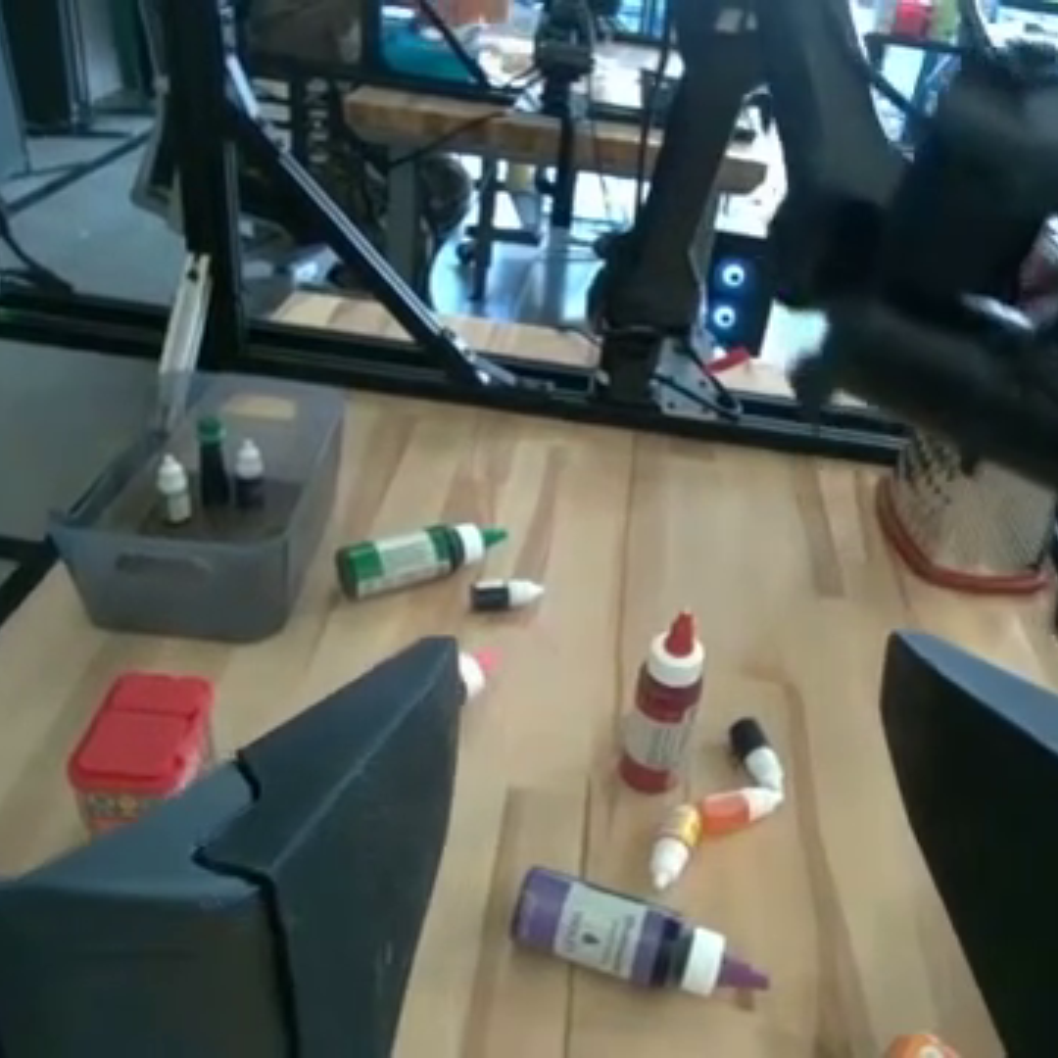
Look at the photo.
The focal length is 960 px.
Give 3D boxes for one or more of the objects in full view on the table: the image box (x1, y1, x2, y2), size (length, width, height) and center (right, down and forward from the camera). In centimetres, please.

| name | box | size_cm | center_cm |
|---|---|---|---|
| red glue bottle | [617, 611, 705, 794] | [3.4, 2.1, 10.8] | [7.0, 10.0, 50.7] |
| orange paint tube | [697, 788, 782, 838] | [4.6, 1.7, 1.8] | [11.4, 15.6, 51.4] |

